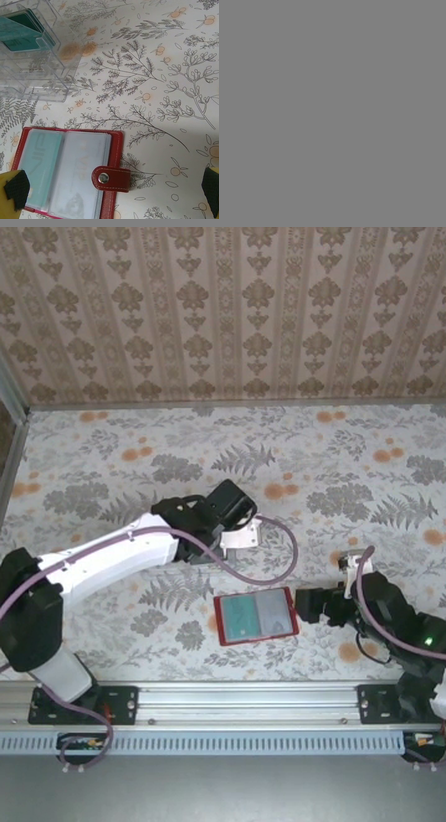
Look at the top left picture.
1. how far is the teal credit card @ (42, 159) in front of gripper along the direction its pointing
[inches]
The teal credit card @ (42, 159) is 4.3 inches ahead.
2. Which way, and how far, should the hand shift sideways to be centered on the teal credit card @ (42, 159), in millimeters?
Maybe 93 millimeters left.
